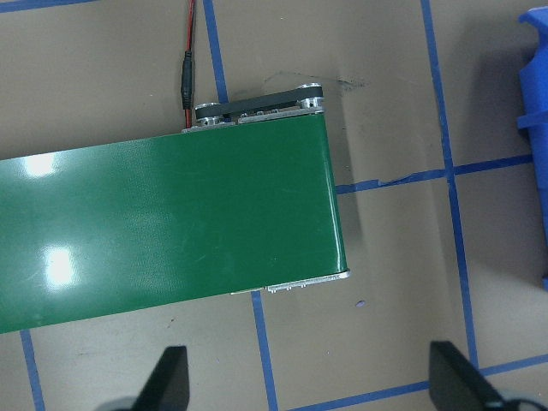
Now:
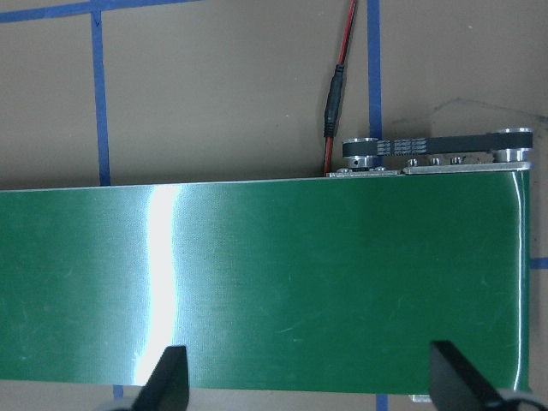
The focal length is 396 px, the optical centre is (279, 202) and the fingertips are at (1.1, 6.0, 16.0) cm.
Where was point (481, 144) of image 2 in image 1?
[289, 97]
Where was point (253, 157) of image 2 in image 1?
[127, 131]
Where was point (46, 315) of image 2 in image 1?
out of view
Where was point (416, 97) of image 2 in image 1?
[250, 72]
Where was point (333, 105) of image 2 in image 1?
[187, 83]
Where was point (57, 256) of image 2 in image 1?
out of view
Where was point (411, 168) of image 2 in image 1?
[242, 118]
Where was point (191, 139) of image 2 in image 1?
[70, 121]
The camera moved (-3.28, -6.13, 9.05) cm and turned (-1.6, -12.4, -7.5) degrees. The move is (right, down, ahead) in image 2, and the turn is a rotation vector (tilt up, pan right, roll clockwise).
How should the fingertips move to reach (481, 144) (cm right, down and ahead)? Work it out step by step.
Match in image 1: (289, 97)
Lens distortion: small
Without the rotation = (289, 97) rotated by (1.6, 12.4, 7.5) degrees = (392, 89)
Shift in x = 392 − 481 = -89 px
Pixels from centre = 392 − 279 = 113 px
Depth = (focal length × move right − pixels from centre × move ahead) / shift = (396 × (-3.28) − 113 × 9.05) / (-89) = (-1298.88 − 1022.65) / (-89) = -2321.53 / (-89) = 26.1 cm
Right of the camera = (x − centre x) × depth / focal length = (481 − 279) × 26.1 / 396 = 13.3 cm
Down from the camera = (y − centre y) × depth / focal length = (144 − 202) × 26.1 / 396 = -3.8 cm
Offset = (right, down, depth) − fingertips = (13.3, -3.8, 26.1) − (1.1, 6.0, 16.0) = (12.2, -9.8, 10.1) cm
Between the fingers? no
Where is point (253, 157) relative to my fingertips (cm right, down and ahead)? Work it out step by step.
Match in image 1: (127, 131)
Lens distortion: small
Without the rotation = (127, 131) rotated by (1.6, 12.4, 7.5) degrees = (229, 111)
Shift in y = 111 − 157 = -46 px
Pixels from centre = 111 − 202 = -91 px
Depth = (focal length × move down − pixels from centre × move ahead) / shift = (396 × (-6.13) − (-91) × 9.05) / (-46) = (-2427.48 − (-823.55)) / (-46) = -1603.93 / (-46) = 34.9 cm
Right of the camera = (x − centre x) × depth / focal length = (253 − 279) × 34.9 / 396 = -2.3 cm
Down from the camera = (y − centre y) × depth / focal length = (157 − 202) × 34.9 / 396 = -4.0 cm
Offset = (right, down, depth) − fingertips = (-2.3, -4.0, 34.9) − (1.1, 6.0, 16.0) = (-3.4, -10.0, 18.9) cm
Between the fingers? no
